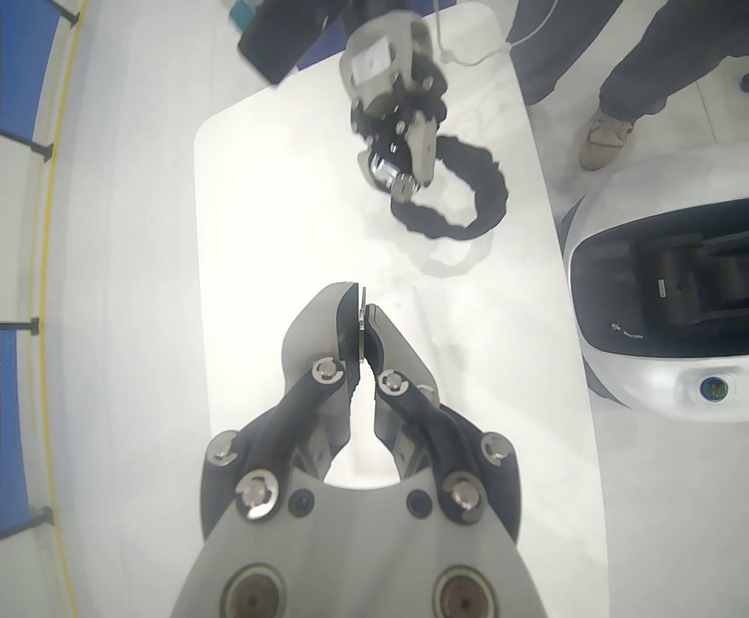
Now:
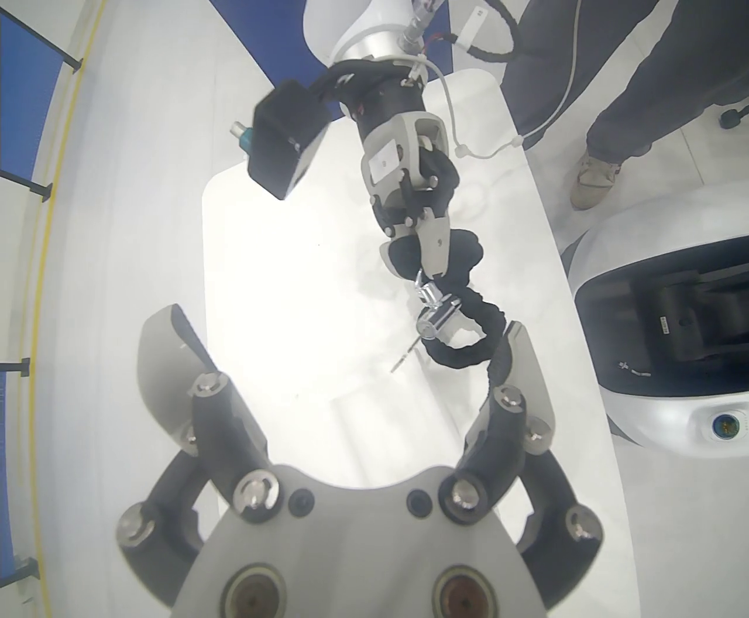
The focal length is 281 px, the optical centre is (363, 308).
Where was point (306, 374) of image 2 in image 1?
[294, 316]
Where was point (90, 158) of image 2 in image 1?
[89, 114]
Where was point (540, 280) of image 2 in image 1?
[528, 221]
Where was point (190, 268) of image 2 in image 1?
[190, 227]
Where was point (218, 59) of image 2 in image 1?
[217, 7]
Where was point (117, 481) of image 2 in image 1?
[126, 432]
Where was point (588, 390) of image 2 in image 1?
[566, 332]
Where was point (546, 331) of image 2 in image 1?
[529, 273]
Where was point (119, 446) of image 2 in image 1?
[127, 400]
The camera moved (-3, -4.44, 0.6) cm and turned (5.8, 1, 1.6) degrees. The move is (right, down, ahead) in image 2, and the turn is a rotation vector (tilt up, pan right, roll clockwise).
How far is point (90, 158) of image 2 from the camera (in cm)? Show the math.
In image 1: (89, 114)
Lens distortion: too large to triangulate
Depth by eye ≈ 204.3 cm
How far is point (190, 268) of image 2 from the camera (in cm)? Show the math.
In image 1: (190, 227)
Lens distortion: small
Corrected for the turn = (190, 227) rotated by (-5.8, -1, -1.6) degrees = (185, 261)
Shift in y = 261 - 268 = -7 px, too small to triangulate
Depth by eye ≈ 148.9 cm
